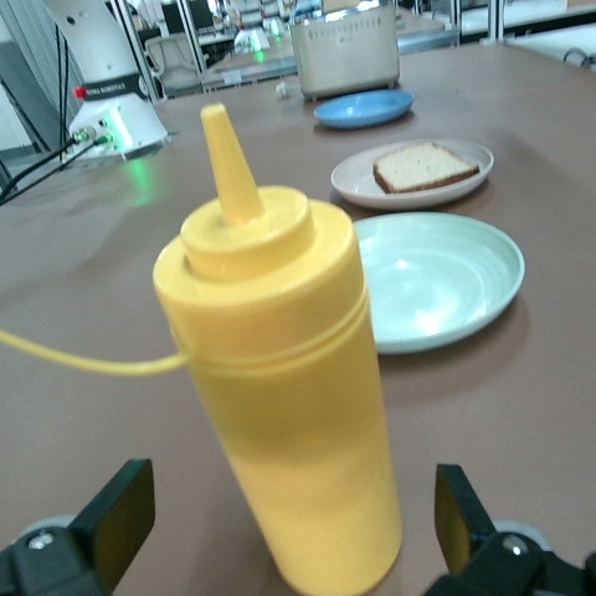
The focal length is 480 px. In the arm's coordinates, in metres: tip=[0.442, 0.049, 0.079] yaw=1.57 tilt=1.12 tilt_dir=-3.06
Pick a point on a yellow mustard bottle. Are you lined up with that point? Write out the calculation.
Yellow mustard bottle: at (260, 284)
Spot straight below the gripper: (299, 475)
Gap right in the picture ≈ 0.006 m, ignoring height (the point only appears left of the landing spot because of the viewpoint)
Gap up in the picture ≈ -0.001 m
Picture right, in the arm's axes = (cos(yaw), sin(yaw)) = (cos(1.57), sin(1.57)) = (0.001, 1.000)
Picture up, in the arm's axes = (-sin(yaw), cos(yaw)) = (-1.000, 0.001)
Move = gap right × picture right + gap up × picture up = 0.006 × (0.001, 1.000) + (-0.001) × (-1.000, 0.001) = (0.001, 0.006) m
Target = tip + move = (0.442, 0.049) + (0.001, 0.006) = (0.443, 0.055) m
Distance to move = √(0.001² + 0.006²) = 0.006 m
Lined up (within 0.02 m)? 0.006 < 0.02, so yes
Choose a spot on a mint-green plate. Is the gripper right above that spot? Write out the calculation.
Mint-green plate: at (445, 272)
Spot straight below the gripper: (299, 475)
Gap right in the picture ≈ 0.099 m
Gap up in the picture ≈ 0.248 m
Picture right, in the arm's axes = (cos(yaw), sin(yaw)) = (cos(1.57), sin(1.57)) = (0.001, 1.000)
Picture up, in the arm's axes = (-sin(yaw), cos(yaw)) = (-1.000, 0.001)
Move = gap right × picture right + gap up × picture up = 0.099 × (0.001, 1.000) + 0.248 × (-1.000, 0.001) = (-0.248, 0.099) m
Target = tip + move = (0.442, 0.049) + (-0.248, 0.099) = (0.194, 0.148) m
Distance to move = √((-0.248)² + 0.099²) = 0.267 m
Lined up (within 0.02 m)? 0.267 ≥ 0.02, so no
